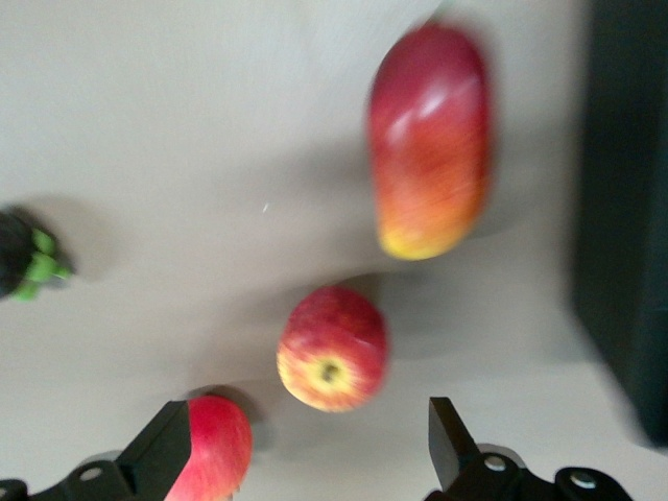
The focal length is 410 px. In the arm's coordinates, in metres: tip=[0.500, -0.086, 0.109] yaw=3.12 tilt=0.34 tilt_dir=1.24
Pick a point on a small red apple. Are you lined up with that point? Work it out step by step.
Small red apple: at (332, 347)
Spot straight below the gripper: (331, 315)
Error right in the image ≈ 0.001 m
Error up in the image ≈ -0.013 m
Image right, in the arm's axes = (cos(yaw), sin(yaw)) = (cos(3.12), sin(3.12)) = (-1.000, 0.022)
Image up, in the arm's axes = (-sin(yaw), cos(yaw)) = (-0.022, -1.000)
Move = error right × image right + error up × image up = 0.001 × (-1.000, 0.022) + (-0.013) × (-0.022, -1.000) = (-0.001, 0.013) m
New position = tip + move = (0.500, -0.086) + (-0.001, 0.013) = (0.499, -0.073) m
Length of the move = √((-0.001)² + 0.013²) = 0.013 m
Lined up (within 0.02 m)? 0.013 < 0.02, so yes
